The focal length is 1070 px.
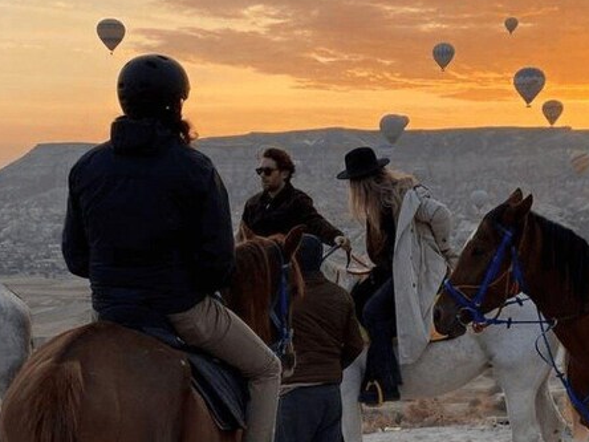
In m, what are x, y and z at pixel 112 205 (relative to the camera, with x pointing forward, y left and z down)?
(4.87, 0.83, -0.07)

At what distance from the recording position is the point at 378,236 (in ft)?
31.1

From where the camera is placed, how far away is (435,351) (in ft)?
31.8

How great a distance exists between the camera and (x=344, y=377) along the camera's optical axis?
9711mm

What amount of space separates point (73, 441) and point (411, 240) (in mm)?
5491

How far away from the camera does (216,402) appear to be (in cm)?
508

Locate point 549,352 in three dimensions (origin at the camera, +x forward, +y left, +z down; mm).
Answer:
(8843, -2100, 1082)

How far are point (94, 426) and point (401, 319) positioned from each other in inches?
212

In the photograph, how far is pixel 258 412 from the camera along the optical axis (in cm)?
543

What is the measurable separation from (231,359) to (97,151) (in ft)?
3.97

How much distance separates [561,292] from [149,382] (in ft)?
11.9

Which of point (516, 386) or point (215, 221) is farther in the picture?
point (516, 386)

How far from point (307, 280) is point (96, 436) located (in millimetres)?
4253

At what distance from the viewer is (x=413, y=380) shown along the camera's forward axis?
31.9ft

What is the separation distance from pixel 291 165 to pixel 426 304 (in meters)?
1.71

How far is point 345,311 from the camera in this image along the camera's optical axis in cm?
860

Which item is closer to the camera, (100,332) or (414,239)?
(100,332)

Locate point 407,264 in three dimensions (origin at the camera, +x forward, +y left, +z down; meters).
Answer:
(9.30, -0.98, 0.38)

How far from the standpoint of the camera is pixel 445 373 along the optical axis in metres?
9.77

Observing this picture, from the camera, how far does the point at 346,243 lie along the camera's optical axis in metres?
8.80

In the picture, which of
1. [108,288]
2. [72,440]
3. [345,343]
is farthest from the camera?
[345,343]

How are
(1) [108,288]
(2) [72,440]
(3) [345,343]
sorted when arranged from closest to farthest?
(2) [72,440] → (1) [108,288] → (3) [345,343]
